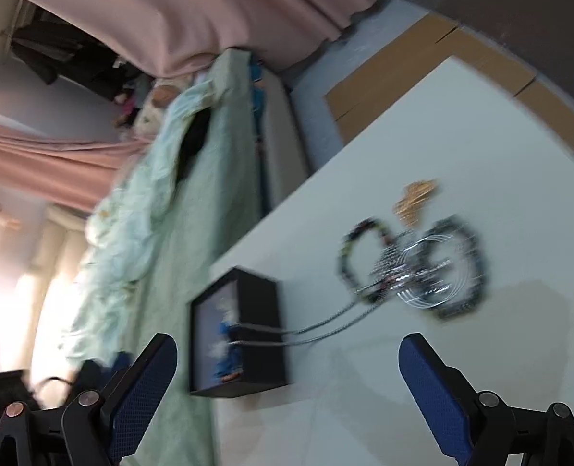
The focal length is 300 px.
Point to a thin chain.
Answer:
[338, 331]

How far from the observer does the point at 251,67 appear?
1.25 metres

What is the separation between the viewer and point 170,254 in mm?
649

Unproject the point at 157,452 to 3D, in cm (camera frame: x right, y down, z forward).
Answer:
(-23.7, 39.4, 38.8)

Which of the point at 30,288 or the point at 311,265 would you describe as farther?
the point at 30,288

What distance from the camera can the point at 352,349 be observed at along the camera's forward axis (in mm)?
213

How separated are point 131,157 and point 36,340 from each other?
1450 mm

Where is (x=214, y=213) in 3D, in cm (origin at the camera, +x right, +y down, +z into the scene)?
(-13.8, -3.8, 55.3)

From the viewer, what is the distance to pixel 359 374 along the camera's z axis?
7.81 inches

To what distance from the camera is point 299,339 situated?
259 millimetres

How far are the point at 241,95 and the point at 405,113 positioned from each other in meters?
0.84

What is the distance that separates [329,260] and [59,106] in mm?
2580

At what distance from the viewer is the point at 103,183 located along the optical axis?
6.248ft

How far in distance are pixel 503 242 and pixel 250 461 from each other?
0.985 ft

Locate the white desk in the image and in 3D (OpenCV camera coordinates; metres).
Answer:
[521,382], at (0.132, 0.080, 0.110)

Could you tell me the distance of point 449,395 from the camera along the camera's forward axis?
0.07 meters

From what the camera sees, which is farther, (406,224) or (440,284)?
(406,224)

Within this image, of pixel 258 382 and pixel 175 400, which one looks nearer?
pixel 258 382

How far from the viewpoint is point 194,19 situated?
3.772 feet
